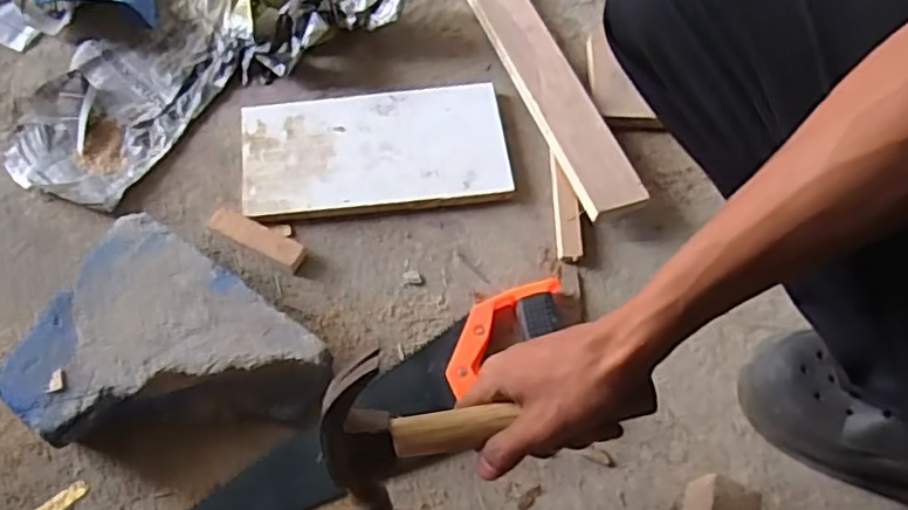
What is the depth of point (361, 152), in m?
0.709
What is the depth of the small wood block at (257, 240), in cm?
68.2
